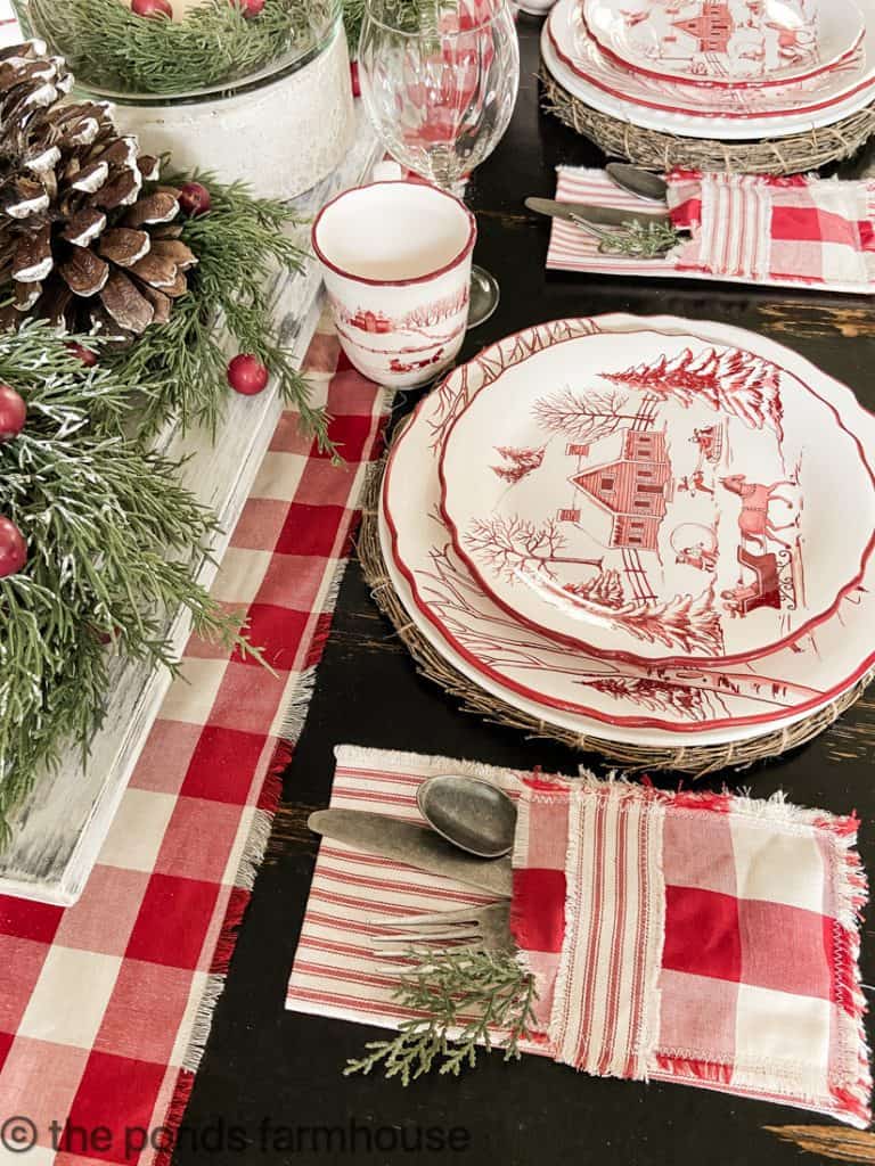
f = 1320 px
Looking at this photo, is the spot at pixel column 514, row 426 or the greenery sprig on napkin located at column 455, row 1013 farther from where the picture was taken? the spot at pixel column 514, row 426
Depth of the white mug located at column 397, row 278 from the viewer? 79.0 cm
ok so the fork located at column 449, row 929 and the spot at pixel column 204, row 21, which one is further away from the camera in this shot the spot at pixel column 204, row 21
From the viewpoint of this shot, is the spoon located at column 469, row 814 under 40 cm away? no
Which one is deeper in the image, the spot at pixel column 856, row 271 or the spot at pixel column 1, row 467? the spot at pixel column 856, row 271
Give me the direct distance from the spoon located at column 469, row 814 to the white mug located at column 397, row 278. 34.0 cm
